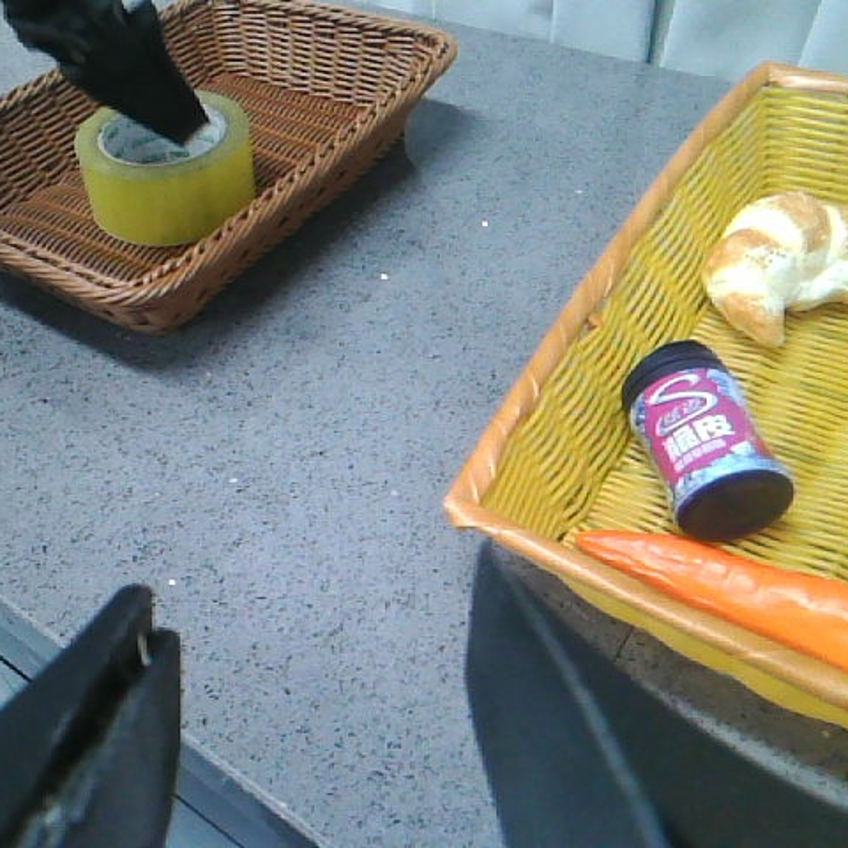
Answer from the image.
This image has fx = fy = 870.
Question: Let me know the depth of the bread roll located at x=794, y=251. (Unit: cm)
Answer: Approx. 44.1 centimetres

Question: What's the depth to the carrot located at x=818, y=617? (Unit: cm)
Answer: Approx. 31.5 centimetres

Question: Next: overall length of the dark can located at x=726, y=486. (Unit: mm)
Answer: Approx. 87 millimetres

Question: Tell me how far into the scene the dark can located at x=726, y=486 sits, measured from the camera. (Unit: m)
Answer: Approx. 0.348 metres

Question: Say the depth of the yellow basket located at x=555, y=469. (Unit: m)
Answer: Approx. 0.378 metres

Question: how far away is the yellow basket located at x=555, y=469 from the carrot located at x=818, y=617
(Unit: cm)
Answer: Approx. 10.9 centimetres

